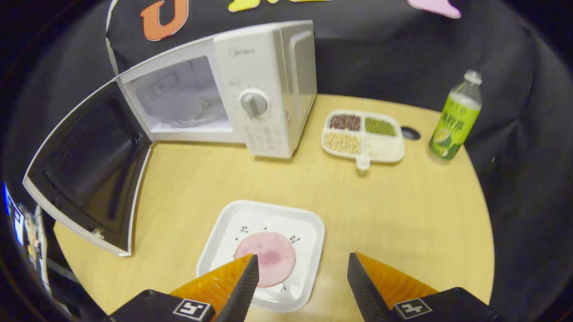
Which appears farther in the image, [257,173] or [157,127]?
[157,127]

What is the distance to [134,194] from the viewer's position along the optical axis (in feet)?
1.118

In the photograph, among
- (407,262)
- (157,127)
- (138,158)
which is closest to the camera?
(407,262)

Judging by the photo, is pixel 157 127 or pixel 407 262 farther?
pixel 157 127

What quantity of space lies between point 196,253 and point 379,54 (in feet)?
2.329

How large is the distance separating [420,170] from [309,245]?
251 millimetres

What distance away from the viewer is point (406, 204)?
10.34 inches

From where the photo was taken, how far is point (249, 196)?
316 millimetres

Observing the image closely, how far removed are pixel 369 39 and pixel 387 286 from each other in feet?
2.102

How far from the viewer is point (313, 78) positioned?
46.1 centimetres

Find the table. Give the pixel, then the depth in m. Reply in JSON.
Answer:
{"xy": [394, 213], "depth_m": 0.256}

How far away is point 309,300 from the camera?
18.7cm

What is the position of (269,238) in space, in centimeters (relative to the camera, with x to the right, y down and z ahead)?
(-2.4, 11.7, 24.7)

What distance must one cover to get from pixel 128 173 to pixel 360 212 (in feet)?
1.605

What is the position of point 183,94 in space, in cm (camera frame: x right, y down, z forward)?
(-24.5, -18.5, 40.6)

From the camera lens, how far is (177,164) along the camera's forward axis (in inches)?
15.94

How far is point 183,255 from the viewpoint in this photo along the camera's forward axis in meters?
0.250

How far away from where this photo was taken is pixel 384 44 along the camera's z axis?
0.436m
